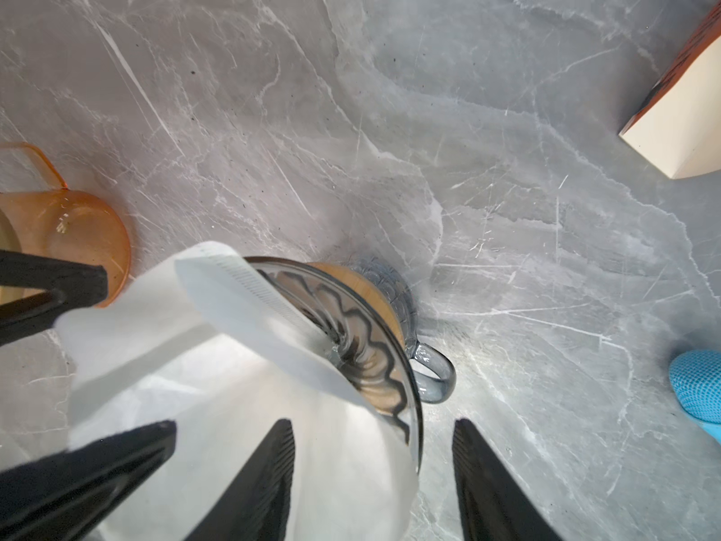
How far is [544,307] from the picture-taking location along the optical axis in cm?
24.8

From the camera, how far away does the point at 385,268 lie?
0.863 ft

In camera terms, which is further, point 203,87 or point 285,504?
point 203,87

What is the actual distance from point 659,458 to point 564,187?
22.8cm

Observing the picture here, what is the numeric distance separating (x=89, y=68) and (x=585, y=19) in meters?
0.430

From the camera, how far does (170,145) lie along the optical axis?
28.1 cm

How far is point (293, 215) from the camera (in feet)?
0.888

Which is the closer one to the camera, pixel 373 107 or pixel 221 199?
pixel 373 107

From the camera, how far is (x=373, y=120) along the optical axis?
0.836 feet

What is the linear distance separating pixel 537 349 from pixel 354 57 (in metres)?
0.279

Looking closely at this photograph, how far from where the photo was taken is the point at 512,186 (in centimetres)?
24.4

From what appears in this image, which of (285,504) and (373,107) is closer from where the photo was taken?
(285,504)

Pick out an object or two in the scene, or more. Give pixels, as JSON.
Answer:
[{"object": "ribbed glass dripper", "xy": [354, 327]}, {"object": "white paper coffee filter", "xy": [218, 374]}]

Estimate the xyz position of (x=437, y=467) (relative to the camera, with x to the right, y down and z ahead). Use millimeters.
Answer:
(70, 164, 271)

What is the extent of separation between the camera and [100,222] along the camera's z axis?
0.287 metres

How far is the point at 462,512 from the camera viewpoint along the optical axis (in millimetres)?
89

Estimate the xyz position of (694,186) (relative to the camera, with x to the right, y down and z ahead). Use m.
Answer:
(0.267, -0.063, 0.224)

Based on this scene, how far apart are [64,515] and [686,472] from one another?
394 millimetres
